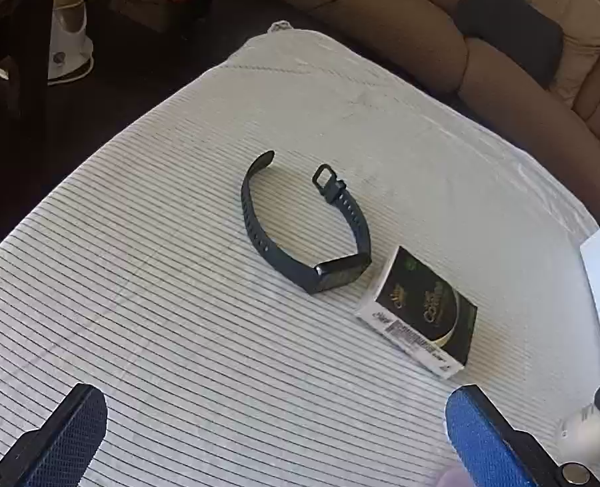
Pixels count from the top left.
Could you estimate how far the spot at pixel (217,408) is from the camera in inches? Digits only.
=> 7.0
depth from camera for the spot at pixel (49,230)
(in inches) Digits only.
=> 7.6
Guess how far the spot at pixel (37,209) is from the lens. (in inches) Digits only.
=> 7.7
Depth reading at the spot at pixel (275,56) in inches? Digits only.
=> 16.1
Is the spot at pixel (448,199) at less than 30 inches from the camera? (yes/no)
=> yes
